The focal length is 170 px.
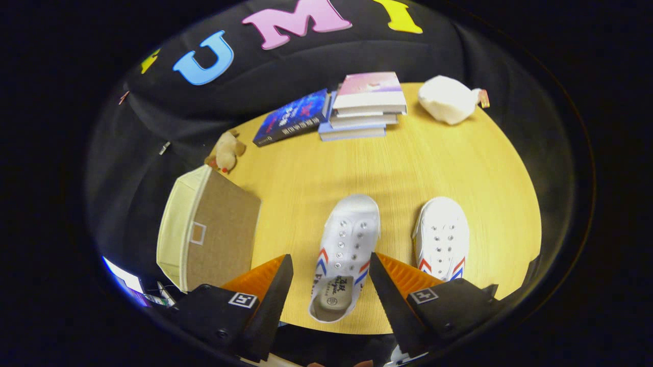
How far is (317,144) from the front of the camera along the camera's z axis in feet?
1.398

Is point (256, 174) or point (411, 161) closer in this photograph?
point (411, 161)

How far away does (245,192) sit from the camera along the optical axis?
0.343m

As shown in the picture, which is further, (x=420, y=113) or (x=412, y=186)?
(x=420, y=113)

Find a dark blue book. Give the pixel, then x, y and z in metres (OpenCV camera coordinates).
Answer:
[291, 118], at (-0.113, -0.239, 0.436)

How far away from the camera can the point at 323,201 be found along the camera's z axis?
1.102ft

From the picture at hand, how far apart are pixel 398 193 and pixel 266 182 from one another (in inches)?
12.92

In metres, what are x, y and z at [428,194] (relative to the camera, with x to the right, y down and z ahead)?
(0.177, 0.010, 0.266)

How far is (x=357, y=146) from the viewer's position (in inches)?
14.89

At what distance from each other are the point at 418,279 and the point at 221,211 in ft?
1.069

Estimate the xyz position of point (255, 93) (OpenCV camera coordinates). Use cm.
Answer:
(-33.5, -49.4, 57.0)

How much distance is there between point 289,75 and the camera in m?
0.502

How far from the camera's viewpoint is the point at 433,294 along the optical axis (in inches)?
2.31

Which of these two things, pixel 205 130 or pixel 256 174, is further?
pixel 205 130

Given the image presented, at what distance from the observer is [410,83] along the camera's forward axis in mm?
458

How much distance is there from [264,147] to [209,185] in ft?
1.018

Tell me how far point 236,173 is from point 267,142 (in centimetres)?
16.0

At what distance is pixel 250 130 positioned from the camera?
25.12 inches
